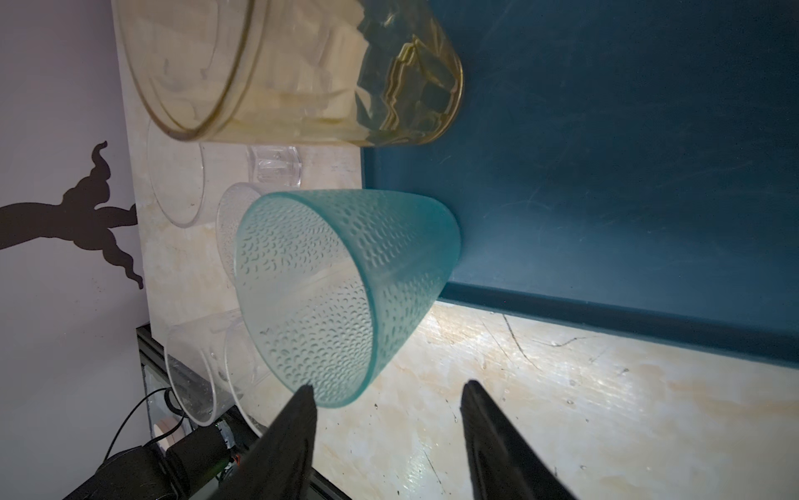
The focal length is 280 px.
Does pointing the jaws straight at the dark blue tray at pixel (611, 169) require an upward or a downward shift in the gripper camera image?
To point right at the dark blue tray, the image-frame shift for the gripper is up.

